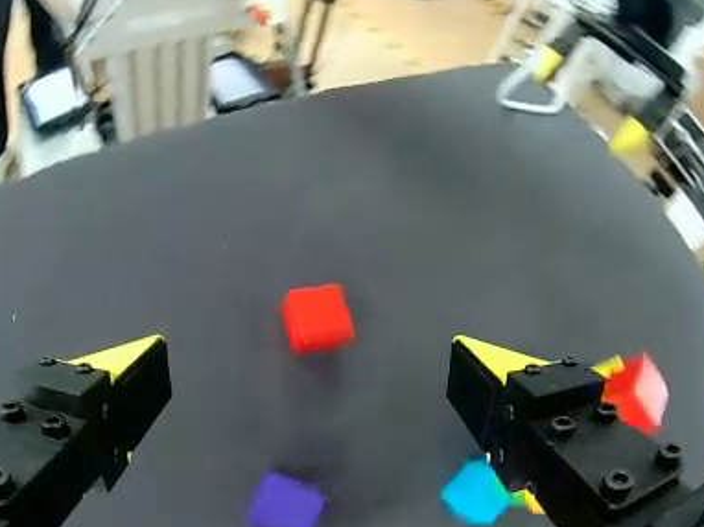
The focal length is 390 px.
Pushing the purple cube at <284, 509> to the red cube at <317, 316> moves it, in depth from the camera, farther
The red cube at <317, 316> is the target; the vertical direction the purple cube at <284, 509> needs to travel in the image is up.
